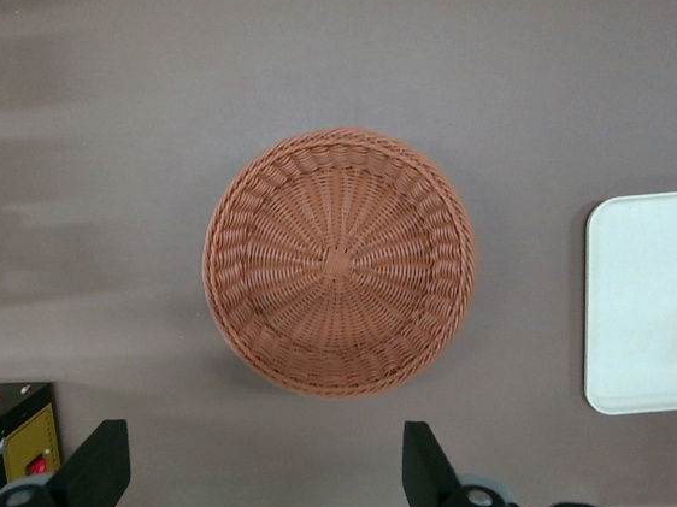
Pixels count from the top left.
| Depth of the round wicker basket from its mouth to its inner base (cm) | 5 centimetres |
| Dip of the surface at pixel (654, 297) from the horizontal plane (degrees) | 0 degrees |
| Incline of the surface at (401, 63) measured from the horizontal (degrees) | 0 degrees |
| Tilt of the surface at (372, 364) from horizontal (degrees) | 50 degrees |
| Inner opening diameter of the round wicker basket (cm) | 27 centimetres |
